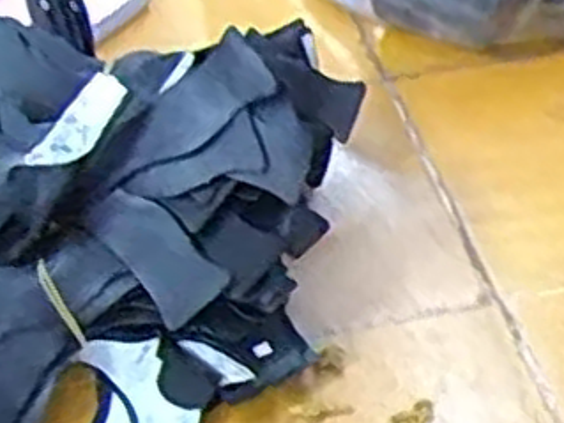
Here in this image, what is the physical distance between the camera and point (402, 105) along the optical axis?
0.706 meters

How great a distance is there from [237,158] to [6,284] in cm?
12.3

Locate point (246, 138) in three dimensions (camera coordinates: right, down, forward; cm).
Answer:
(-1.6, -3.2, 51.4)

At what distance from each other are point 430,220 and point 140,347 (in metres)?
0.188

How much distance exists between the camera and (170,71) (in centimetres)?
61.2

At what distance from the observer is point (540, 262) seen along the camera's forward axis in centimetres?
58.5

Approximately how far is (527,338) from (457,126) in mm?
174

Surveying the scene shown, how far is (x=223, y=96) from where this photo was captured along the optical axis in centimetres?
51.1

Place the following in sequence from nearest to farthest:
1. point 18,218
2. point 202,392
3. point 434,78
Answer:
point 202,392 < point 18,218 < point 434,78

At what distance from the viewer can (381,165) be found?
2.169ft

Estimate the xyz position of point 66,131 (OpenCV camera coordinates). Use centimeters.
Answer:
(-9.9, -3.6, 52.7)

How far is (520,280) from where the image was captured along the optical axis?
0.577 meters

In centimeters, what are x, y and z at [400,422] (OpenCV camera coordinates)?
(5.4, 9.6, 51.5)

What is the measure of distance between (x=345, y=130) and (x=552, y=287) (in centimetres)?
13.8

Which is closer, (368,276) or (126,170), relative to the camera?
(126,170)

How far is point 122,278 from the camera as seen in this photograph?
0.519 metres

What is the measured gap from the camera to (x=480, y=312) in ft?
1.846

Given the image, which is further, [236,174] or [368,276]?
[368,276]

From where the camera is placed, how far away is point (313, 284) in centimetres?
57.0

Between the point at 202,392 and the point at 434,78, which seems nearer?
the point at 202,392

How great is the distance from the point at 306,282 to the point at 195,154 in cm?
9.3

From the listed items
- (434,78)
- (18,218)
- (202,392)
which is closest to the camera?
(202,392)

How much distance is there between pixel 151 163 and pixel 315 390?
0.130m
